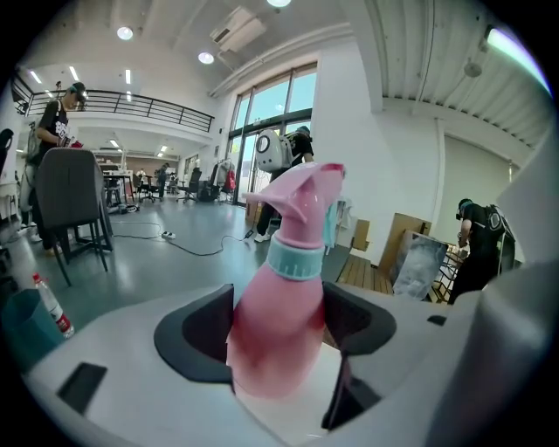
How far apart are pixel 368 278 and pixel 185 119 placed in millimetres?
6832

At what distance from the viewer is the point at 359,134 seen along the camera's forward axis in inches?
70.22

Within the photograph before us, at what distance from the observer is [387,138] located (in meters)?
1.53

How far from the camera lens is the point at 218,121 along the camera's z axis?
4160mm

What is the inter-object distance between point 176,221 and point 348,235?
2811mm

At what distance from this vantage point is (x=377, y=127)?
5.167 feet

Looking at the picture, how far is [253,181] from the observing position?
3749 millimetres

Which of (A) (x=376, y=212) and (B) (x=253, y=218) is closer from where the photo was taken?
(A) (x=376, y=212)

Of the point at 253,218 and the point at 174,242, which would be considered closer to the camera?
the point at 174,242

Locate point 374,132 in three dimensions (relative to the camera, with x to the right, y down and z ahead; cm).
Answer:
(158.7, -148.4, 163.2)

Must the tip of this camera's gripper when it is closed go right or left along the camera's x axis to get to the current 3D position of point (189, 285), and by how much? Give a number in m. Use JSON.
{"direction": "left", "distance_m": 0.578}

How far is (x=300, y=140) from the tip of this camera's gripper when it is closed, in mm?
1510

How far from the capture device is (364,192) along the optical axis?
1.90 m

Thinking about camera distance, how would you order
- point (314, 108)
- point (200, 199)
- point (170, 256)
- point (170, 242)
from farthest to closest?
point (200, 199) → point (314, 108) → point (170, 242) → point (170, 256)

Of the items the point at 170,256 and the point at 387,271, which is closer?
the point at 170,256

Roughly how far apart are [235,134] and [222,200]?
2377 mm

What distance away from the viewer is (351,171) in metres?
1.98

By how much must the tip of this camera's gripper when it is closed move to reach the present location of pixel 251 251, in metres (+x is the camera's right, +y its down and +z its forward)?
(-0.297, 0.260, 1.272)

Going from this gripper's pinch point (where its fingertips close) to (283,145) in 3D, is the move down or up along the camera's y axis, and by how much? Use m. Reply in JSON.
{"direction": "up", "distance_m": 0.833}

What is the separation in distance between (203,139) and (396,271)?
6802 millimetres

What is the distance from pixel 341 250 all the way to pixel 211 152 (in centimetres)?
545.7

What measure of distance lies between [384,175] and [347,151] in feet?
2.44

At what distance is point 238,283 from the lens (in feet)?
2.80

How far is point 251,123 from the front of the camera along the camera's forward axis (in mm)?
3616

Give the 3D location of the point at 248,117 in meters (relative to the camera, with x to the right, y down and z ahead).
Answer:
(-0.983, -3.501, 3.665)

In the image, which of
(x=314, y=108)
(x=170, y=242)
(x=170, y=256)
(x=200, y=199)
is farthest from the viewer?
(x=200, y=199)

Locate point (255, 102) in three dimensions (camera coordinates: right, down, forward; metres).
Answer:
(-0.745, -3.972, 3.448)
